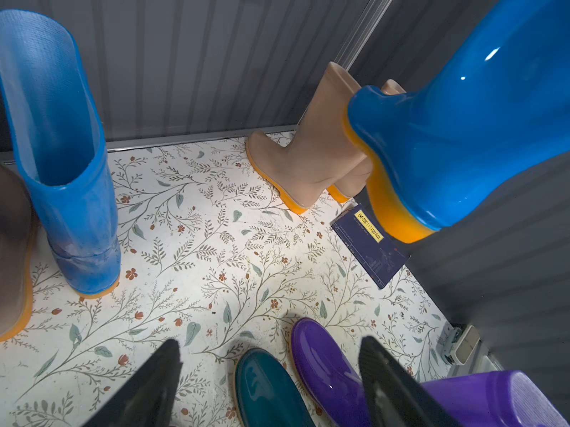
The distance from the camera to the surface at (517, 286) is 0.579 meters.
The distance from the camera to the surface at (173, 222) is 0.427 meters.
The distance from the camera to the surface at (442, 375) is 0.540 meters.
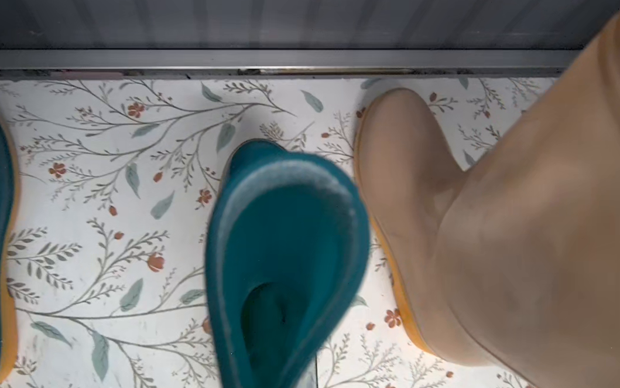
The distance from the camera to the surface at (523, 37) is 0.493 meters.
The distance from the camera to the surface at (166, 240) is 0.354 meters.
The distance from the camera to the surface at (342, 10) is 0.412 meters.
